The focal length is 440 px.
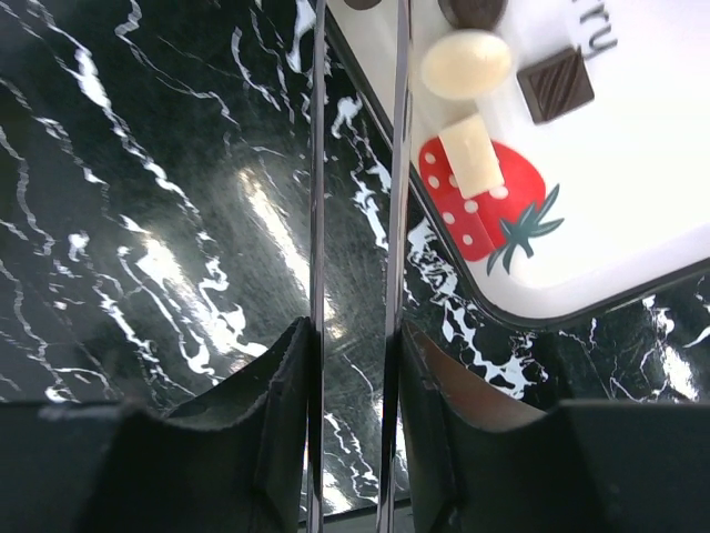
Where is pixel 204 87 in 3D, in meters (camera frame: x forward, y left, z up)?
(0.223, 0.080, 0.095)

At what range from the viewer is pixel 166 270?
0.275m

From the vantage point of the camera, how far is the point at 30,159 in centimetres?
25.0

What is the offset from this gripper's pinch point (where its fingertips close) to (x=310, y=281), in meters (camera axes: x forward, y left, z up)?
(0.114, 0.028, 0.013)

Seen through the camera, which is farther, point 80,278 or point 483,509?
point 80,278

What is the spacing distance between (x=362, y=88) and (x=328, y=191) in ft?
0.195

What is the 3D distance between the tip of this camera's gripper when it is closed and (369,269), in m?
0.113

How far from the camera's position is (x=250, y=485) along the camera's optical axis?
0.058 meters

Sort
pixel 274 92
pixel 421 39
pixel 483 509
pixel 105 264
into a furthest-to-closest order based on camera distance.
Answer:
pixel 105 264 > pixel 274 92 > pixel 421 39 > pixel 483 509

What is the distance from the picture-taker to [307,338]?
123 mm

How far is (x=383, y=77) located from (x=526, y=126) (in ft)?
0.242

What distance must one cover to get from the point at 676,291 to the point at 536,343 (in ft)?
0.271

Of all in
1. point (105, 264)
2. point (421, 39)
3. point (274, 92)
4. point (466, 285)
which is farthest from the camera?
point (105, 264)

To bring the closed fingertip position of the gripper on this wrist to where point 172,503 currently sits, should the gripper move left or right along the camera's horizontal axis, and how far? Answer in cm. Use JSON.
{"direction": "left", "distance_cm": 1.6}

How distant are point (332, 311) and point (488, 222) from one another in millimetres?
109

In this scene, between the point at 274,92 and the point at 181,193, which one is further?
the point at 181,193

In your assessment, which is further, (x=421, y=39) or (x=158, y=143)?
(x=158, y=143)

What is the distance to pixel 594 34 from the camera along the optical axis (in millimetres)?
192

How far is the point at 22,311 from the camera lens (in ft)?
0.989

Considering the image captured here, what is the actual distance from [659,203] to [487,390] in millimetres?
197

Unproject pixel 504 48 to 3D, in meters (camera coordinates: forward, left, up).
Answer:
(0.187, -0.063, 0.097)

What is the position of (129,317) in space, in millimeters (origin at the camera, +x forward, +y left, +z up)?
(294, 157, -31)

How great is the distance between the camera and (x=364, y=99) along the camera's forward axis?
205mm

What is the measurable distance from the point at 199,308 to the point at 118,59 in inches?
5.86

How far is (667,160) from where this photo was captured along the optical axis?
0.212m

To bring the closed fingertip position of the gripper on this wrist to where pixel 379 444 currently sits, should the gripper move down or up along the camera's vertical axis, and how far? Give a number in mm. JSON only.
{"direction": "down", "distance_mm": 111}

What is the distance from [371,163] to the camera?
0.761 feet
